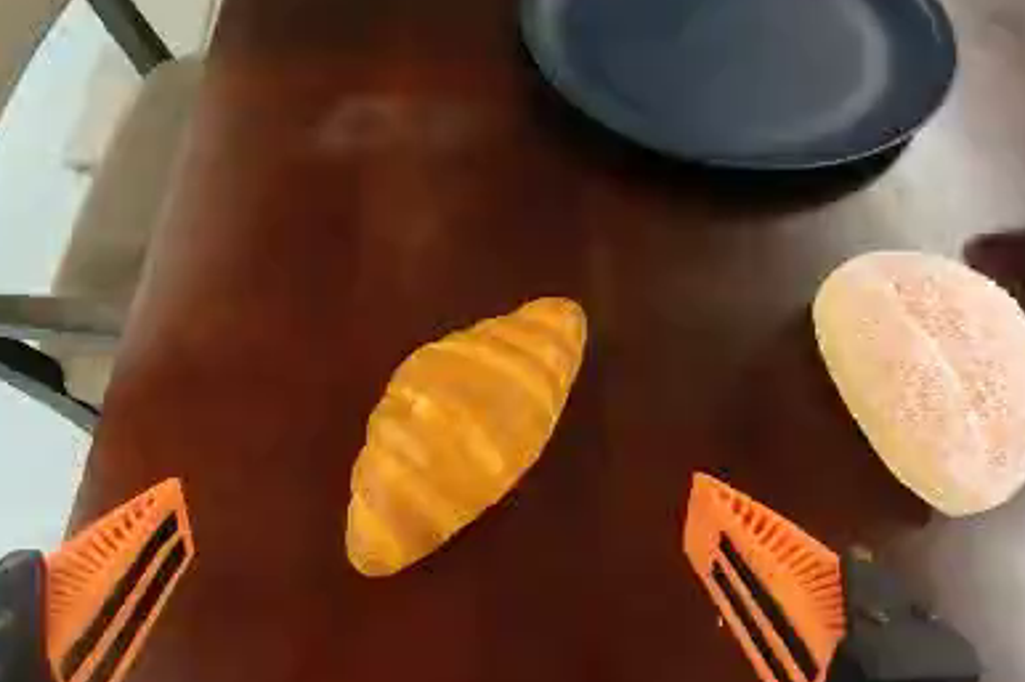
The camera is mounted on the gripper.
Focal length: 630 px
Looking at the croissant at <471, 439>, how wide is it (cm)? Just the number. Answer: 6.4
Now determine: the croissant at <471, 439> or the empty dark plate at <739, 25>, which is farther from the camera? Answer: empty dark plate
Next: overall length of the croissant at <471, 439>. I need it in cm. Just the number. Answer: 13.4
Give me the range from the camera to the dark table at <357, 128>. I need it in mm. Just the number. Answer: 371
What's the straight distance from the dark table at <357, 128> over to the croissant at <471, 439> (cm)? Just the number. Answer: 22.1
